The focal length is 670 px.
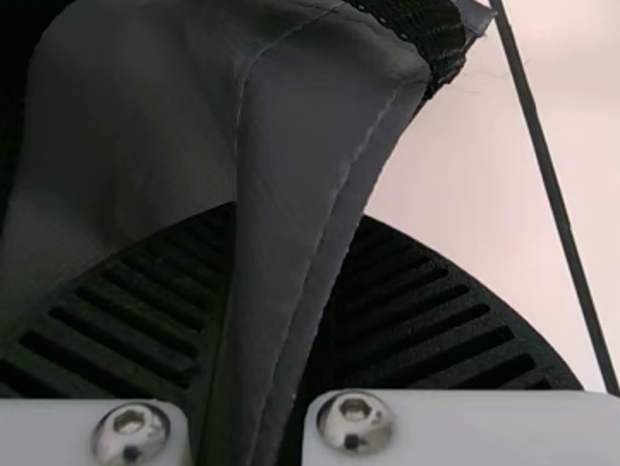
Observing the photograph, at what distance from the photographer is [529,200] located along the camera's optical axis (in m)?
0.51

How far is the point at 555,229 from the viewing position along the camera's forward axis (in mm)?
523

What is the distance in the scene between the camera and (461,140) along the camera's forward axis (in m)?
0.48

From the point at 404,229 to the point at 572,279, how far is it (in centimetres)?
17.3

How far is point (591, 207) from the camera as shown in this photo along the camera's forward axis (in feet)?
1.82

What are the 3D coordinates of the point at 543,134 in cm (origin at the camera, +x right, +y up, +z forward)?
(19.1, 8.0, 53.7)

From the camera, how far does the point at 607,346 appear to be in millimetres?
529

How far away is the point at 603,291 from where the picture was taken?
54.0 centimetres

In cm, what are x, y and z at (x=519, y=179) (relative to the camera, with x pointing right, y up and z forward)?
(16.1, 4.1, 50.8)

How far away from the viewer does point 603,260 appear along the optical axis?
548 millimetres

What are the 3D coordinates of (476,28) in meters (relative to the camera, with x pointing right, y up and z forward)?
(0.132, 0.162, 0.513)

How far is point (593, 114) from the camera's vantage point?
58.6 centimetres

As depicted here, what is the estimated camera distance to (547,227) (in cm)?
51.6
